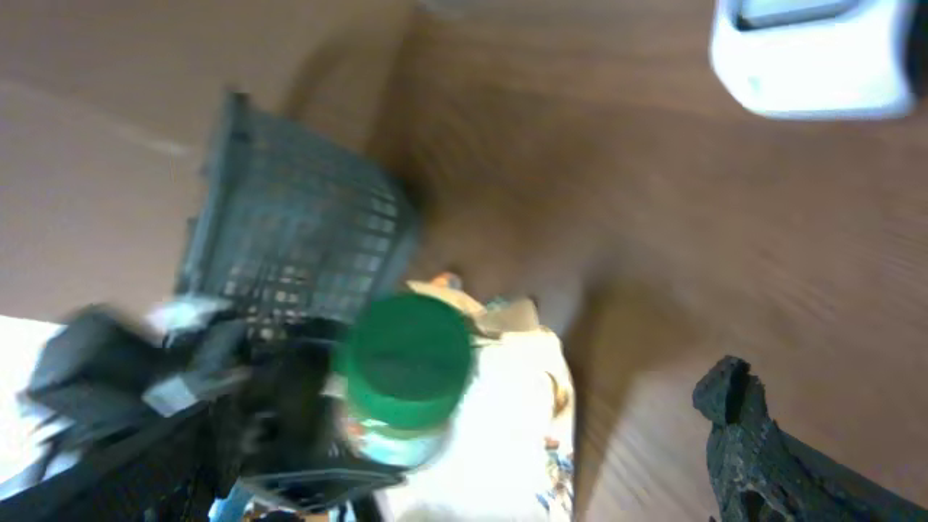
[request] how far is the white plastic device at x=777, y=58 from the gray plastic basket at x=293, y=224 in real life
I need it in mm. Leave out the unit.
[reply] 514
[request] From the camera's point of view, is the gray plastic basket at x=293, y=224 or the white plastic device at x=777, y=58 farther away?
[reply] gray plastic basket
